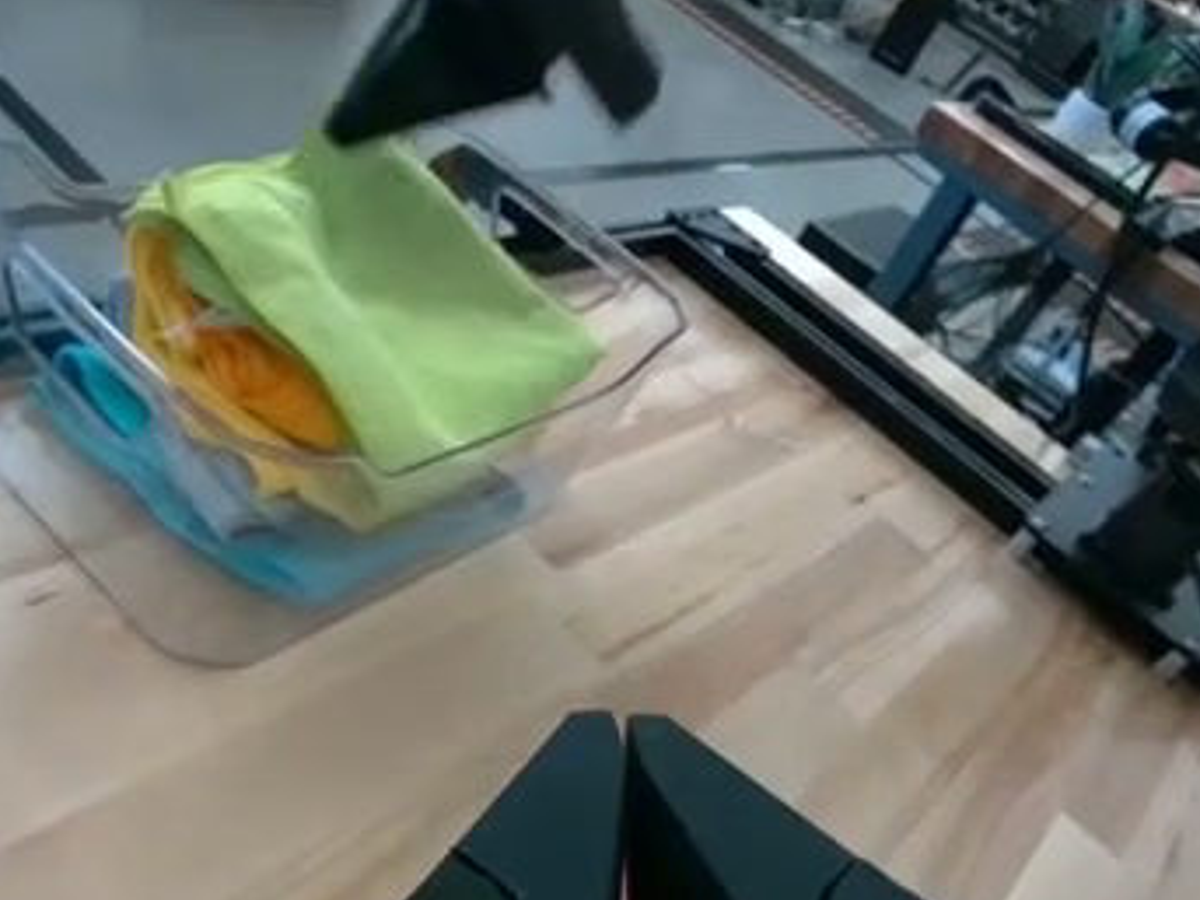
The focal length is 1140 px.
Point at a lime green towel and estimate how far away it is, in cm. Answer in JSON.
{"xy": [446, 351], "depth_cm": 43.3}
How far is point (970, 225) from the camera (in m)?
2.589
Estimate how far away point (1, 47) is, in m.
2.508
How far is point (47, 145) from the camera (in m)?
2.303
